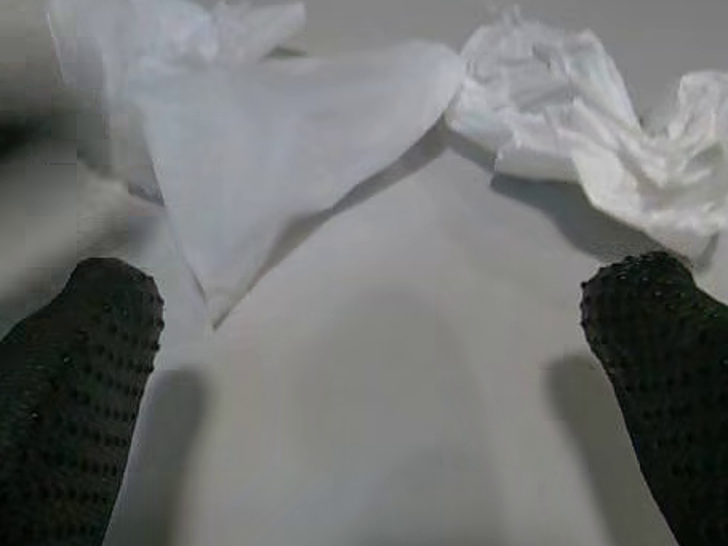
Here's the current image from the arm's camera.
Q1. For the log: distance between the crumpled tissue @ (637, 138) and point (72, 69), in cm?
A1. about 15.0 cm

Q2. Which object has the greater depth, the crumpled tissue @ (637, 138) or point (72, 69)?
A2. point (72, 69)

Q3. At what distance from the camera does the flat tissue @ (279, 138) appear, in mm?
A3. about 154 mm

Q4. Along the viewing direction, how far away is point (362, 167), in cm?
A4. about 15.5 cm

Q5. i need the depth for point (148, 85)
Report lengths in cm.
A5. about 14.3 cm

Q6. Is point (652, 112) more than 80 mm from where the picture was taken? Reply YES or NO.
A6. YES

